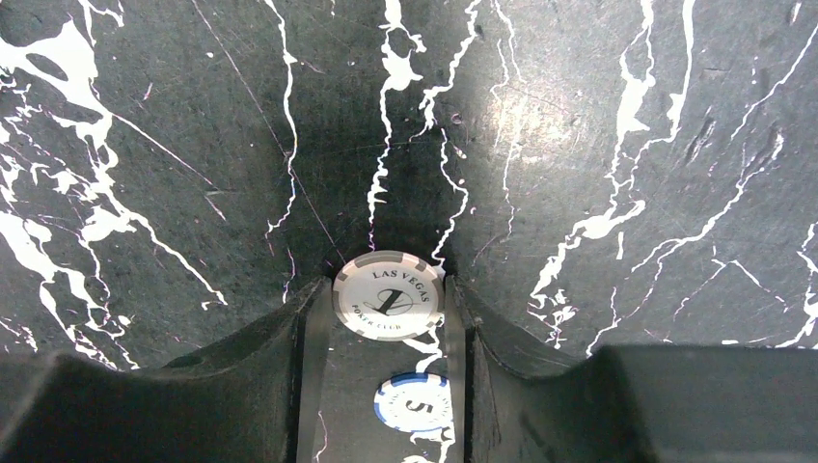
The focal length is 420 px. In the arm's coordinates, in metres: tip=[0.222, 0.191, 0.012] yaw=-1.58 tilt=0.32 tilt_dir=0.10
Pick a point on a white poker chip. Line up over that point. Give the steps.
White poker chip: pixel (387, 288)
Going straight down, the gripper lands at: (387, 285)
Offset right in the image ~ 0.000 m
Offset up in the image ~ 0.003 m
Image right, in the arm's axes = (cos(yaw), sin(yaw)) = (cos(-1.58), sin(-1.58)) = (-0.009, -1.000)
Image up, in the arm's axes = (-sin(yaw), cos(yaw)) = (1.000, -0.009)
Move = offset right * image right + offset up * image up = 0.000 * (-0.009, -1.000) + 0.003 * (1.000, -0.009) = (0.003, 0.000) m
New position = tip + move = (0.222, 0.191) + (0.003, 0.000) = (0.225, 0.191) m
Distance to move = sqrt(0.003**2 + 0.000**2) = 0.003 m
Lined up before the move (within 0.02 m)? 0.003 < 0.02, so yes
